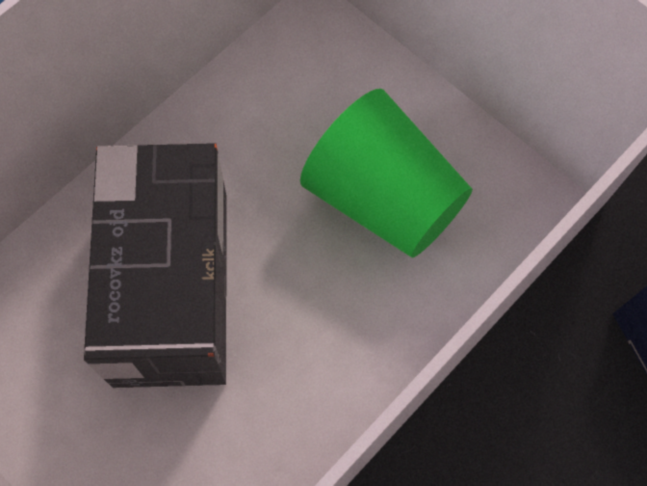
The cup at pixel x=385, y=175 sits 48.5 cm from the camera.
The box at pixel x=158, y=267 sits 45.5 cm from the camera.
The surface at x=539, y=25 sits 47.5 cm from the camera.
